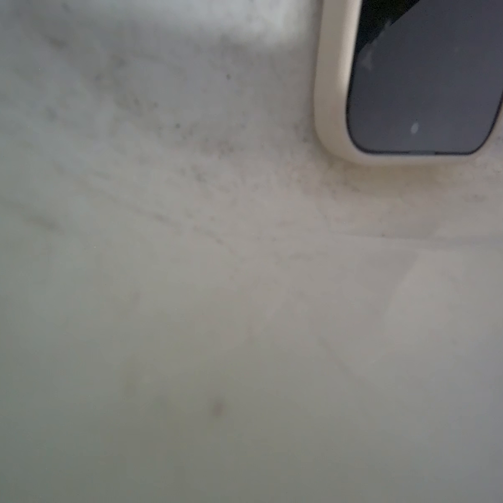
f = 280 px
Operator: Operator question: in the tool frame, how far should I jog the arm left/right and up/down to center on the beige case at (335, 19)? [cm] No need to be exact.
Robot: Right: 1cm, then up: 10cm.
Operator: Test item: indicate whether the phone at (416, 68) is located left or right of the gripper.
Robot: Right.
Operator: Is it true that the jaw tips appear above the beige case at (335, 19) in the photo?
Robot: No.
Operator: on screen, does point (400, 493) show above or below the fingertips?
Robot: Below.
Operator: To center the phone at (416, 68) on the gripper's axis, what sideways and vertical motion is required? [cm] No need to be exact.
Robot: Right: 3cm, then up: 9cm.
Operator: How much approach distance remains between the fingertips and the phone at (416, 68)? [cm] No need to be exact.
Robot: 2cm.
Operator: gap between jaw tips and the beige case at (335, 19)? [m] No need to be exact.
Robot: 0.10m.
